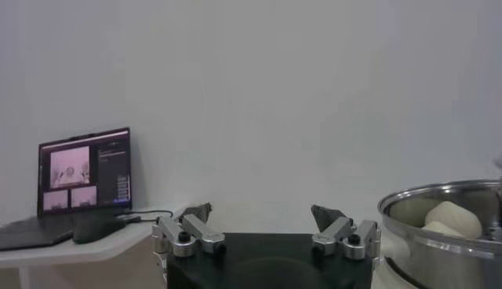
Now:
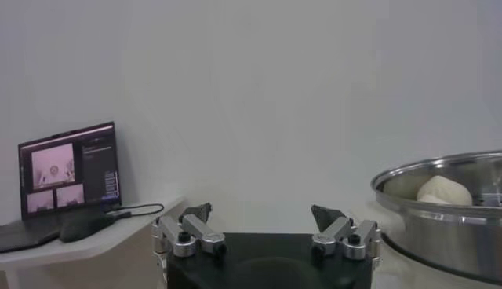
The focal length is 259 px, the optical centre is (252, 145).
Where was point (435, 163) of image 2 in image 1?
[444, 188]
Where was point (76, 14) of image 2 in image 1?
[101, 24]
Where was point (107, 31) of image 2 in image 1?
[129, 41]
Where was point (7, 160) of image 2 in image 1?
[27, 158]
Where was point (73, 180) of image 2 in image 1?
[87, 181]
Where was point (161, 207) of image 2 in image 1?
[171, 214]
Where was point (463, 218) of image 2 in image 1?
[470, 251]
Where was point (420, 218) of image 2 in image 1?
[425, 246]
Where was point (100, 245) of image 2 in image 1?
[111, 249]
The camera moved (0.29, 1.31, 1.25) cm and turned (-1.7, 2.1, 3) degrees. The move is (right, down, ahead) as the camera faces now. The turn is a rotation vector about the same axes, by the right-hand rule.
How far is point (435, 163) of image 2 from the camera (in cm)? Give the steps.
Same point in image 1: (444, 188)
Lens distortion: small
With the camera's turn undone = (444, 188) rotated by (1.7, -2.1, -3) degrees = (431, 170)
Shift in y = 170 - 163 = 7 px, too small to triangulate
Depth by eye ≈ 45.7 cm
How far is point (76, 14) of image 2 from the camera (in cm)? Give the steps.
Same point in image 1: (101, 24)
Lens distortion: small
With the camera's turn undone = (101, 24) rotated by (1.7, -2.1, -3) degrees = (79, 20)
Shift in y = 20 - 14 = 6 px, too small to triangulate
Depth by eye ≈ 82.3 cm
